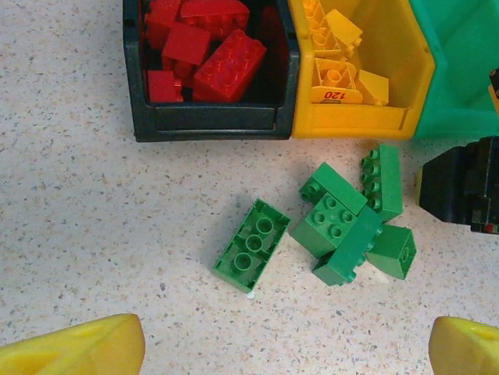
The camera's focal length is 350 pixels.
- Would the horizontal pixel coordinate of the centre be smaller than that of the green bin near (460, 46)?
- yes
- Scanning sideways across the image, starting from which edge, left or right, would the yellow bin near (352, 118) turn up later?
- left
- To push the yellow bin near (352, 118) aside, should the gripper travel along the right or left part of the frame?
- right
